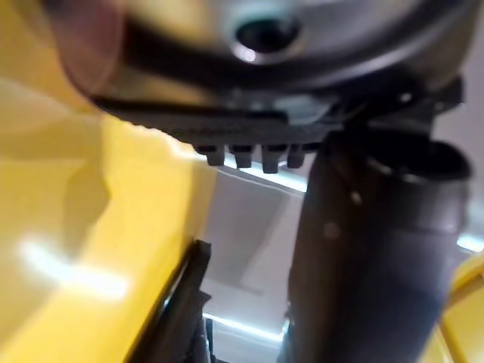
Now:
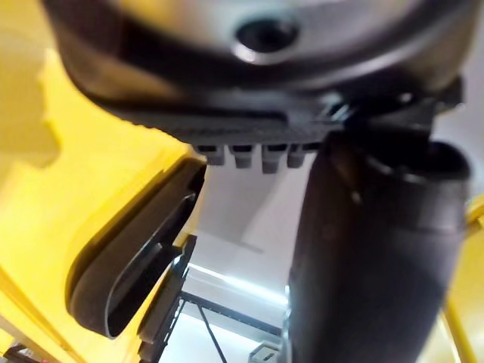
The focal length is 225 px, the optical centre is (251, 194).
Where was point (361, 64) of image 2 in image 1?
on the gripper
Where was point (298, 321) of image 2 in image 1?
on the gripper
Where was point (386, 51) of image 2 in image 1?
on the gripper
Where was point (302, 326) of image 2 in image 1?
on the gripper
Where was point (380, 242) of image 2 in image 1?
on the gripper
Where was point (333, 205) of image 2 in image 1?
on the gripper
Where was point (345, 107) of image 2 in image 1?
on the gripper
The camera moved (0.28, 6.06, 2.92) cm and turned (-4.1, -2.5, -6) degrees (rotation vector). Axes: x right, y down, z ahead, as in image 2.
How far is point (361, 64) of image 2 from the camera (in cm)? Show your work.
Match in image 1: it moves with the camera, so can't triangulate
Estimated depth ≈ 4.2 cm
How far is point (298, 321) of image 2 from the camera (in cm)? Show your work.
Match in image 1: it moves with the camera, so can't triangulate
Estimated depth ≈ 6.4 cm
